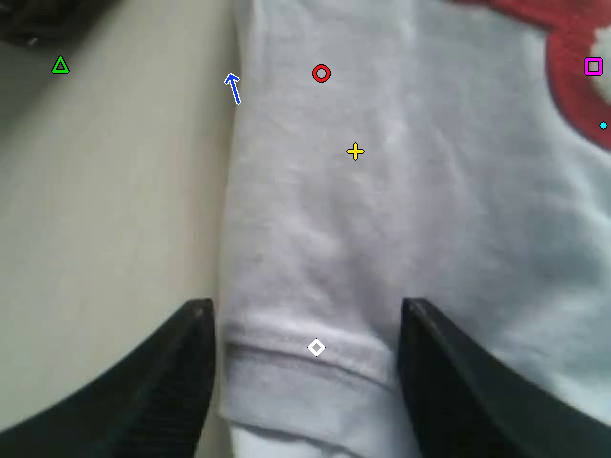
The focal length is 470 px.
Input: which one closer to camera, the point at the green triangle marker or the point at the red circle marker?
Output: the point at the red circle marker
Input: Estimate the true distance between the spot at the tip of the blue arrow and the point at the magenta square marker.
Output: 0.119 m
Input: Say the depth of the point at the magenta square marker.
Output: 0.123 m
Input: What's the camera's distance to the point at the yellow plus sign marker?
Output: 0.131 m
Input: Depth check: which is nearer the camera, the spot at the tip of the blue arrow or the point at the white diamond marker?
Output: the point at the white diamond marker
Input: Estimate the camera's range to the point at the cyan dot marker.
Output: 0.120 m
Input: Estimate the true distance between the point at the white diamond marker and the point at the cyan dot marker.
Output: 0.091 m
